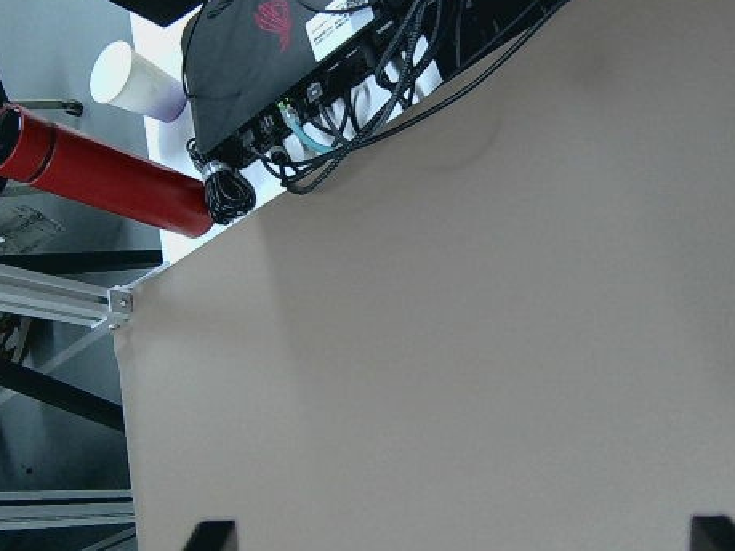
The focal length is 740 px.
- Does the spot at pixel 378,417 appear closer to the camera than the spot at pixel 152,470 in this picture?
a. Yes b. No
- a.
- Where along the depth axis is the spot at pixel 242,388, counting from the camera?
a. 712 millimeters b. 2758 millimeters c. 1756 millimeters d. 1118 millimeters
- a.
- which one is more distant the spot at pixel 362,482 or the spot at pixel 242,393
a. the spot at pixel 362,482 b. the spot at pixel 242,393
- b.
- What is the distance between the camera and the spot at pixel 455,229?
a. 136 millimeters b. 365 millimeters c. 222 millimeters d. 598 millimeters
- d.
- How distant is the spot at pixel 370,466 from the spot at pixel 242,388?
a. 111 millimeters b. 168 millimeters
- b.
